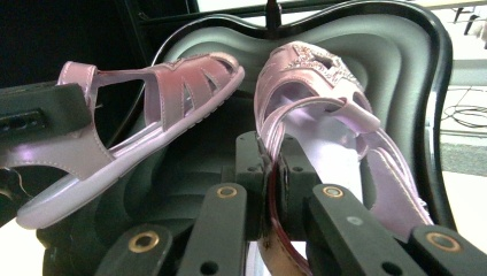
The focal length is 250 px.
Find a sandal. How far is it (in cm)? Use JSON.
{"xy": [190, 83], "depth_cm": 16.7}
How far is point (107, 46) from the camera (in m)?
1.08
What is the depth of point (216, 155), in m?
0.20
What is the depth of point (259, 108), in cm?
14.0
